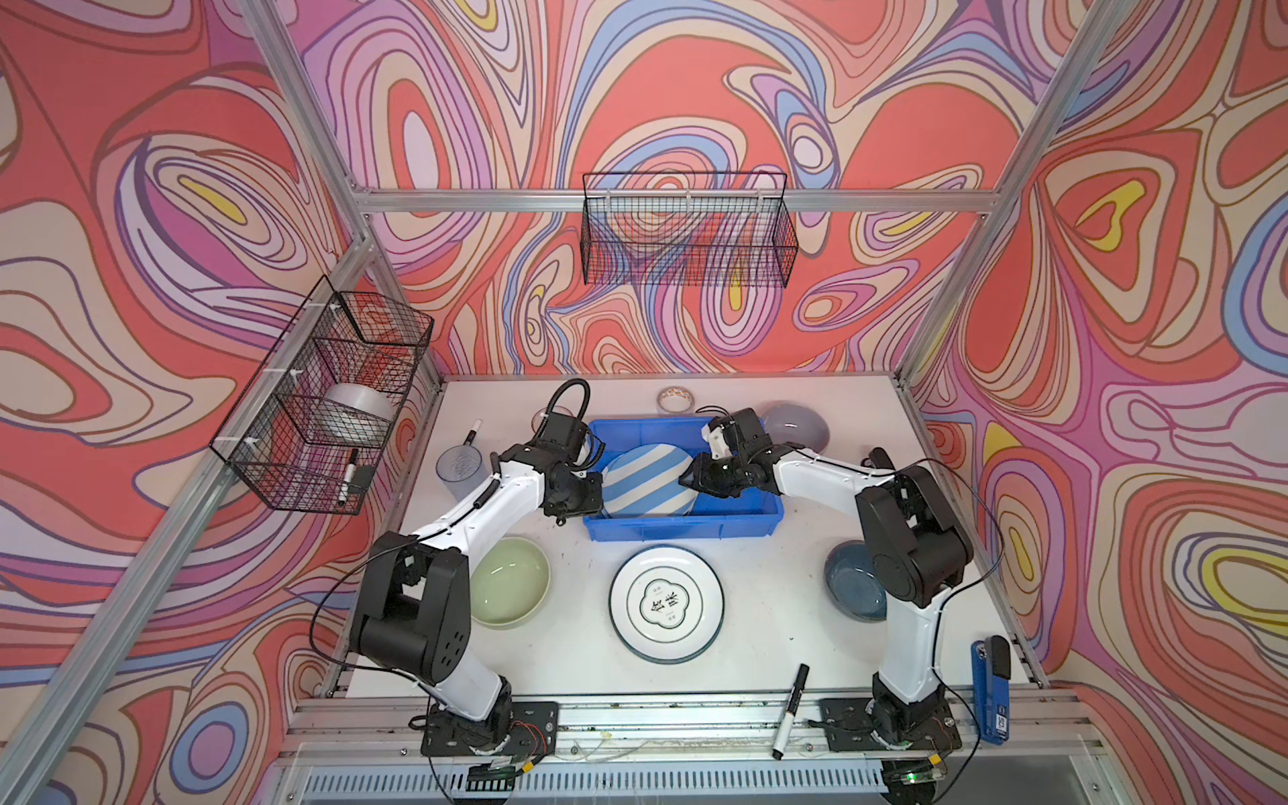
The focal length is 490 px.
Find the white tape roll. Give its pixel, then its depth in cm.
(347, 411), 70.6 cm
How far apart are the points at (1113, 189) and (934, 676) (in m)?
0.743
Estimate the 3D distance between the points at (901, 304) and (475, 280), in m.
0.970
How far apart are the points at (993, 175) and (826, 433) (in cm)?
56.9
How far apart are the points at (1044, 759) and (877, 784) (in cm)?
27.1
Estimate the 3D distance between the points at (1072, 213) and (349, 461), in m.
1.211
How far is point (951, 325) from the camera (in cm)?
111.0
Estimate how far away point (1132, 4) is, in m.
0.704
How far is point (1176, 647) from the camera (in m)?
0.626
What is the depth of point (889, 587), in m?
0.561
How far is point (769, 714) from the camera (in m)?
0.778
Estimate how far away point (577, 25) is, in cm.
75.5
